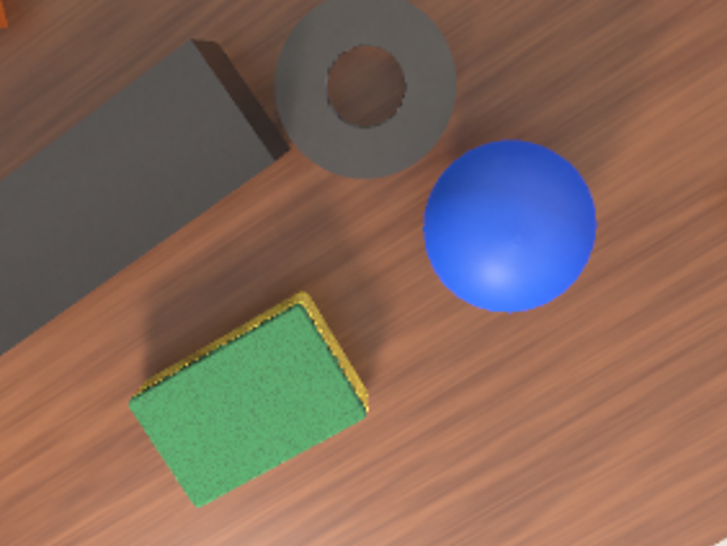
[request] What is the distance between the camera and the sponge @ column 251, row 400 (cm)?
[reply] 45.7 centimeters.
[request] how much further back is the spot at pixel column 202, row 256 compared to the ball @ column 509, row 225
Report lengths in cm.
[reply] 7.3 centimeters.
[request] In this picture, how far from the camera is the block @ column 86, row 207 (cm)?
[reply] 41.2 centimeters.
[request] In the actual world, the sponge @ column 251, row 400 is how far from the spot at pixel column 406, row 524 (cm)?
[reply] 9.9 centimeters.
